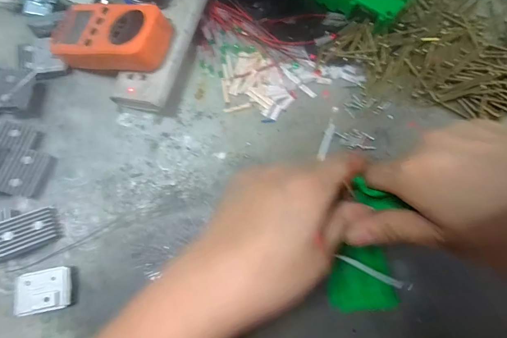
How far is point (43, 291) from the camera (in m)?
0.25
